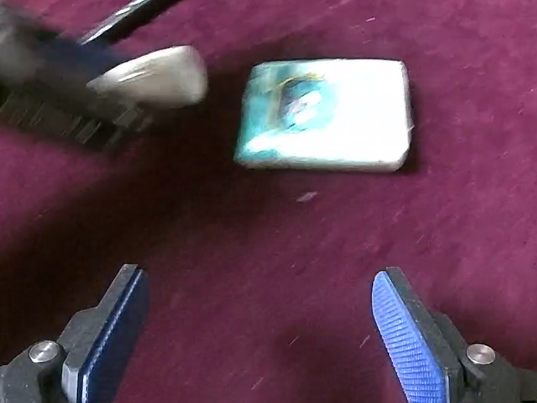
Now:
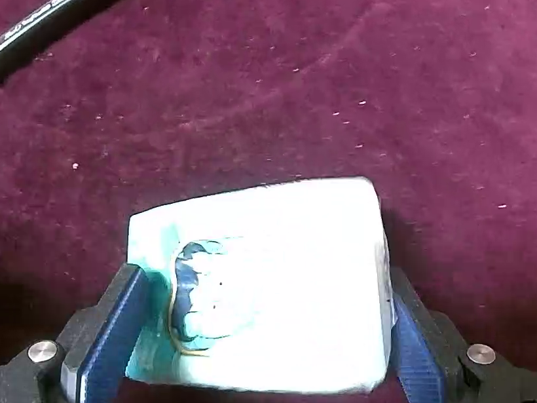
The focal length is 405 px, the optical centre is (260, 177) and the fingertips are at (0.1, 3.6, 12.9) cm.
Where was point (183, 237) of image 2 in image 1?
[291, 75]
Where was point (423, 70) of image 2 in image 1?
[409, 0]
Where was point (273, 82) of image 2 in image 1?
[317, 13]
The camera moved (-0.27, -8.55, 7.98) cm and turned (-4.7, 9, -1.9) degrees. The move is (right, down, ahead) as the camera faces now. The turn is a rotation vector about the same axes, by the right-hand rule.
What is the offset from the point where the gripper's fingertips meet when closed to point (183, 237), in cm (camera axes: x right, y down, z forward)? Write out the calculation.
Match in image 1: (291, 75)
Lens distortion: small
With the camera's turn undone = (291, 75) rotated by (4.7, -9, 1.9) degrees = (231, 39)
Shift in y = 39 - 237 = -198 px
Pixels from centre = 39 - 177 = -138 px
Depth = (focal length * move down - pixels from centre * move ahead) / shift = (405 * (-8.55) - (-138) * 7.98) / (-198) = (-3462.75 - (-1101.24)) / (-198) = -2361.51 / (-198) = 11.9 cm
Right of the camera = (x - centre x) * depth / focal length = (183 - 260) * 11.9 / 405 = -2.3 cm
Down from the camera = (y - centre y) * depth / focal length = (237 - 177) * 11.9 / 405 = 1.8 cm
Offset = (right, down, depth) - fingertips = (-2.3, 1.8, 11.9) - (0.1, 3.6, 12.9) = (-2.4, -1.8, -1.0) cm
Between the fingers? no
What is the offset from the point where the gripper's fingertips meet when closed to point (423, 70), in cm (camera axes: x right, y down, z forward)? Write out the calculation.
Match in image 1: (409, 0)
Lens distortion: too large to triangulate
Estimated depth ~ 14.9 cm
Right of the camera ~ 6.5 cm
Down from the camera ~ -4.3 cm
Offset = (right, down, depth) - fingertips = (6.5, -4.3, 14.9) - (0.1, 3.6, 12.9) = (6.4, -7.9, 2.0) cm
Between the fingers? no
